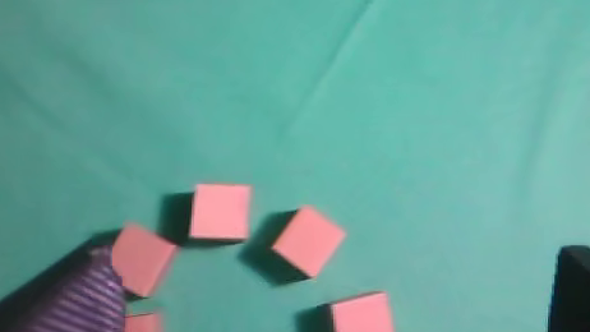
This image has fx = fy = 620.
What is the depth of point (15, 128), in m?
0.375
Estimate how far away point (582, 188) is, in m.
0.413
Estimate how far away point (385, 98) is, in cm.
40.8
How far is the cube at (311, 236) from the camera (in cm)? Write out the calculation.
Real size ≈ 3.0 cm
Opposite edges: (292, 263), (325, 218)
Size in the image = sqrt((325 - 292)^2 + (263 - 218)^2) = 56 px
Distance = focal length * real size / size in the image = 620 * 3.0 / 56 = 33.2 cm
